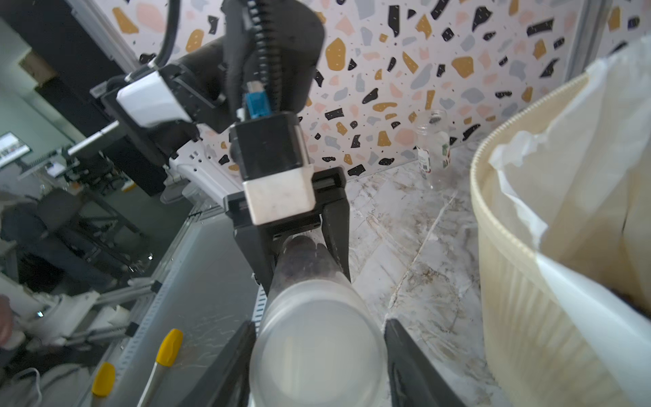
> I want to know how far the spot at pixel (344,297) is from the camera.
8.9 cm
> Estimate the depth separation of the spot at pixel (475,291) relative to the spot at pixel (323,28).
22.0 cm
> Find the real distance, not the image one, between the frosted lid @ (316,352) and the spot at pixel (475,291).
38.8 cm
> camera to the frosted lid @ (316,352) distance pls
8.6 cm
